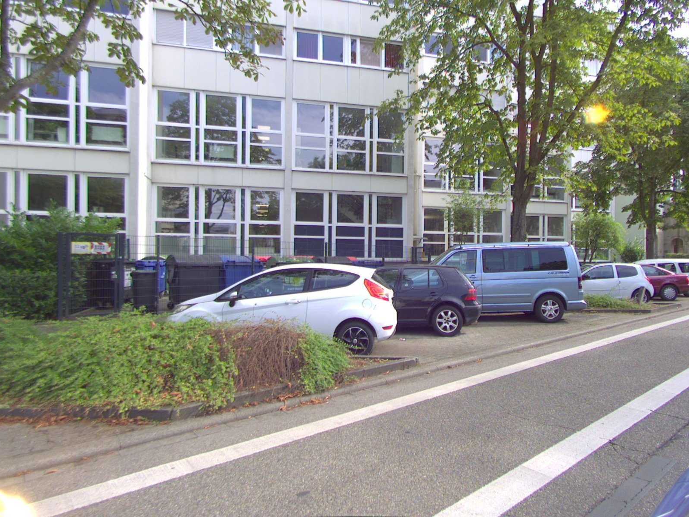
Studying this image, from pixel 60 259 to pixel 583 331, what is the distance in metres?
11.3

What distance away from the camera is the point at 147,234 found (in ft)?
55.1

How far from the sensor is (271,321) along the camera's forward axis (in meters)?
6.68

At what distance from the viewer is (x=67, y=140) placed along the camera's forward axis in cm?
1536

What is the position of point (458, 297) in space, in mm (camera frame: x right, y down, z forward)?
(2304, 764, 8532)

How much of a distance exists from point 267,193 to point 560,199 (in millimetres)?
18735

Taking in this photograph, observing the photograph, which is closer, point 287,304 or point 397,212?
point 287,304

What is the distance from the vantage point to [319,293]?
6695mm

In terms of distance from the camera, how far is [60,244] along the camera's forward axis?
31.2 feet

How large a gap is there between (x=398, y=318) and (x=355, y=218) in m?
14.0

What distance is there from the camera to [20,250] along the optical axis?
31.9ft

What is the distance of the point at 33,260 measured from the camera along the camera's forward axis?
385 inches

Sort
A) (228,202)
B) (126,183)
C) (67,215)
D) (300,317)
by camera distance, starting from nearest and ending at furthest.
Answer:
1. (300,317)
2. (67,215)
3. (126,183)
4. (228,202)

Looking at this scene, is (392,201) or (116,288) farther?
(392,201)

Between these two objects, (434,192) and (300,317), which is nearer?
(300,317)

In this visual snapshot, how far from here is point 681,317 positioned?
11140 millimetres

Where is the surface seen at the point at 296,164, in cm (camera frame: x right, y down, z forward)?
(-203, -386, 1834)

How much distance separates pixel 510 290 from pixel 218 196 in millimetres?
15689

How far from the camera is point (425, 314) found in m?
8.65

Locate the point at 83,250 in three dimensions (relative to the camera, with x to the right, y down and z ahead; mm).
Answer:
(-5833, -182, 9805)

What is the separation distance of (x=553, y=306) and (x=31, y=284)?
1178 centimetres

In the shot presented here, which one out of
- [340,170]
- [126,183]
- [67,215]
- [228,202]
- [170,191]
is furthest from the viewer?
[228,202]

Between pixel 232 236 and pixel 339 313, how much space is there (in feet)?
40.1
